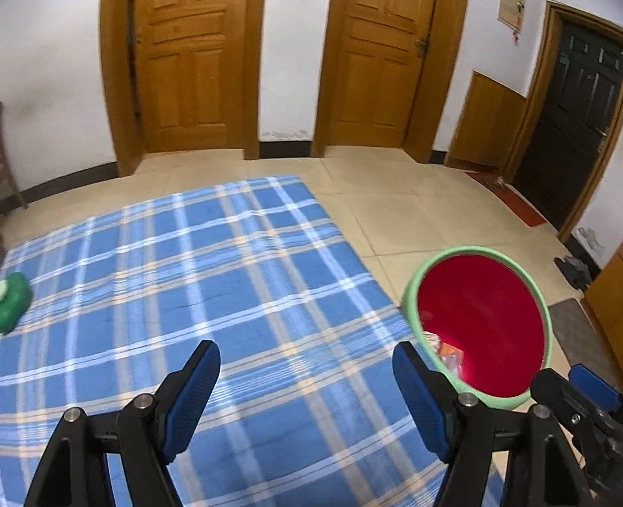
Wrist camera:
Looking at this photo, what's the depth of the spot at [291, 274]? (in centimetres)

29 centimeters

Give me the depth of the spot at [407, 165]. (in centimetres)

197 centimeters

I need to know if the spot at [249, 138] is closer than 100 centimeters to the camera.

nope

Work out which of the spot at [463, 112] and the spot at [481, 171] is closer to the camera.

the spot at [463, 112]

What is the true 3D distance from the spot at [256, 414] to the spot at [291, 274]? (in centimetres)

15 centimeters

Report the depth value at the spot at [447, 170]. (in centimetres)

204 centimeters

